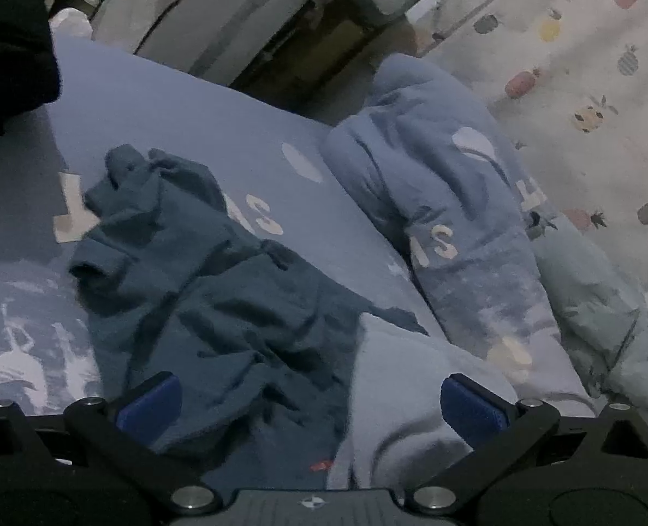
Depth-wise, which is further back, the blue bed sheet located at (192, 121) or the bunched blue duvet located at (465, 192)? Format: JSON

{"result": "bunched blue duvet"}

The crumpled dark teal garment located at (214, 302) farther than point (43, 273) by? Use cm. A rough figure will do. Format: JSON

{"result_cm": 8}

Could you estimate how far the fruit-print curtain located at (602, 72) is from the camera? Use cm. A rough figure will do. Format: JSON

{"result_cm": 91}

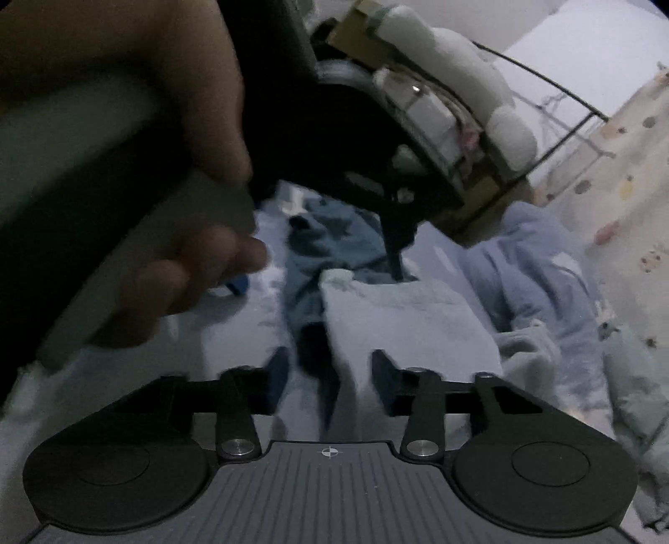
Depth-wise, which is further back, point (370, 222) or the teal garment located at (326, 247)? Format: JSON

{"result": "point (370, 222)"}

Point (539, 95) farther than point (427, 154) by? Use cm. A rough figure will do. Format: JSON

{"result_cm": 102}

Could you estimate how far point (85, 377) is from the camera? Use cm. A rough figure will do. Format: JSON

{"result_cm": 10}

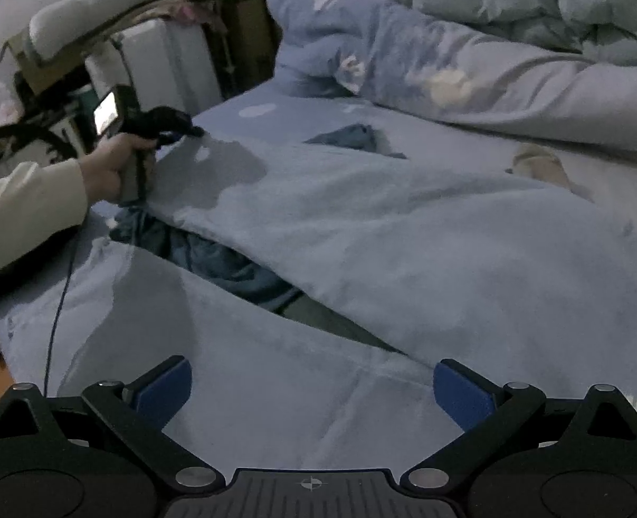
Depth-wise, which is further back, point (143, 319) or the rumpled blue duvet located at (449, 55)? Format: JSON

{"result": "rumpled blue duvet located at (449, 55)"}

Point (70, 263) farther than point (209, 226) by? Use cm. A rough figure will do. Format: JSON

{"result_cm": 8}

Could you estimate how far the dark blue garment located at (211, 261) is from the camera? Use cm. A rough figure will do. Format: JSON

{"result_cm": 41}

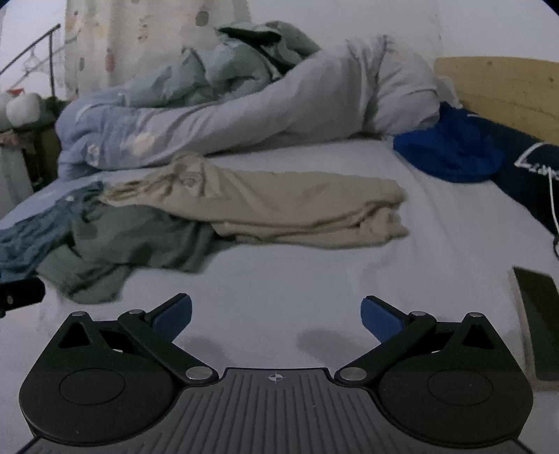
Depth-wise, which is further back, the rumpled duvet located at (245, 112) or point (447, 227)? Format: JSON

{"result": "rumpled duvet located at (245, 112)"}

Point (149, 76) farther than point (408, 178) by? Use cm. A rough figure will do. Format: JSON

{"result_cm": 20}

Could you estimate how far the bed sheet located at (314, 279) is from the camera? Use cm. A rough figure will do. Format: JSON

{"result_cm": 24}

